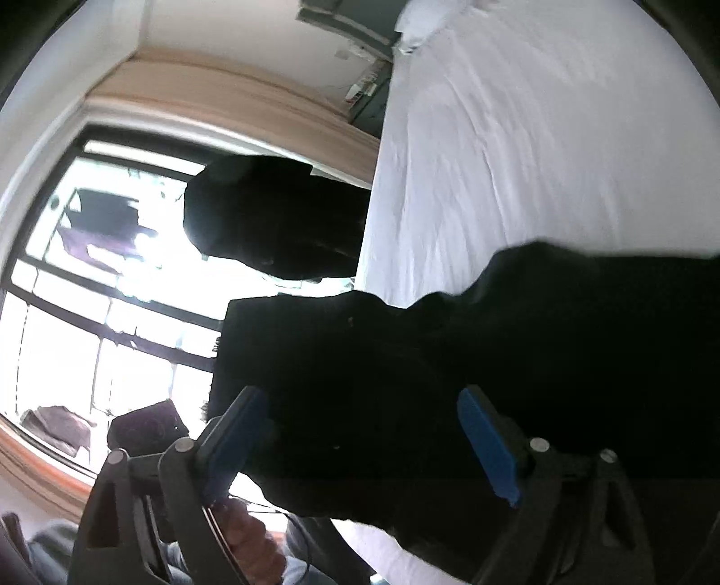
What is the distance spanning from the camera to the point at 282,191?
1.036 metres

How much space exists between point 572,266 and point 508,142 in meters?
0.200

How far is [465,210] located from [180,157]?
1.650 meters

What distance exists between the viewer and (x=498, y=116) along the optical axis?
283mm

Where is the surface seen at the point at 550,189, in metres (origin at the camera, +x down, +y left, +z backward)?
(-0.115, -0.183, -0.201)

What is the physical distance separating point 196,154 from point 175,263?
986 millimetres

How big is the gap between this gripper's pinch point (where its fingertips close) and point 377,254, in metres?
0.380

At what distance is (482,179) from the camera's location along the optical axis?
0.291 meters

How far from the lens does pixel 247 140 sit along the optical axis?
1.205 meters

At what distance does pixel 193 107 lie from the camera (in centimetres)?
100.5

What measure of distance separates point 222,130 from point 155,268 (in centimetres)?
124.4

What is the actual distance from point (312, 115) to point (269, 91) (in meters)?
0.337

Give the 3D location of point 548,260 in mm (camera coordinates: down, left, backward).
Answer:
(-39, -152, -181)

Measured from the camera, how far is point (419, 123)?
19.39 inches

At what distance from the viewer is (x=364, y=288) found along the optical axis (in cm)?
48.6

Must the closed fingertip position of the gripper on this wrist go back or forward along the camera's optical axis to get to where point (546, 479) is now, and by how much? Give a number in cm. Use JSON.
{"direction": "back", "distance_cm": 7.6}

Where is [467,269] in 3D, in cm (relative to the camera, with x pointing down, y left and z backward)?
(-4.2, -11.7, -28.1)

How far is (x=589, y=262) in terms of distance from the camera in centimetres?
15.3

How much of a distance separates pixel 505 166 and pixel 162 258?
7.652 ft

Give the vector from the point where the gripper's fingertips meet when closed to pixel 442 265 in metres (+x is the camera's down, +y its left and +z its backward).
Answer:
(-0.088, -0.099, -0.192)

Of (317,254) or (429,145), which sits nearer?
(429,145)

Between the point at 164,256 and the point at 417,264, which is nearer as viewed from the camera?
the point at 417,264

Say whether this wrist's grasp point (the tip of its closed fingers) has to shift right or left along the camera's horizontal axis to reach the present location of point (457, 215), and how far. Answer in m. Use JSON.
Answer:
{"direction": "right", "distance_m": 0.123}

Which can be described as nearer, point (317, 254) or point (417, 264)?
point (417, 264)

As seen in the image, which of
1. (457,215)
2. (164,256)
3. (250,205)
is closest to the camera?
(457,215)

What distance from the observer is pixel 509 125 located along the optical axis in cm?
26.1

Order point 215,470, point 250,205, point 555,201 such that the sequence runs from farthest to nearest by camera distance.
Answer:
point 250,205
point 555,201
point 215,470
